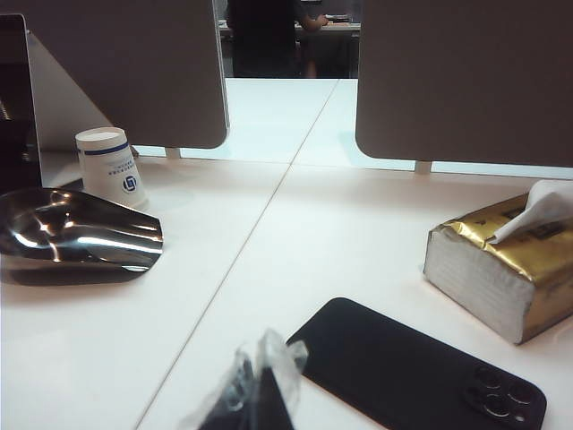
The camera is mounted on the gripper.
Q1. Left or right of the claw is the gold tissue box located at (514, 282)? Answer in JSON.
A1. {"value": "right"}

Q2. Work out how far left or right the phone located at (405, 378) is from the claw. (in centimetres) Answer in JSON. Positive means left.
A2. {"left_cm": -8.1}

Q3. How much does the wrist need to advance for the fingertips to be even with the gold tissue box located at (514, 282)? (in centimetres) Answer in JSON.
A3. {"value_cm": 16.9}

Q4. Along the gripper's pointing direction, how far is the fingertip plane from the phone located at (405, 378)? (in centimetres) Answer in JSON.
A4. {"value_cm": 12.0}

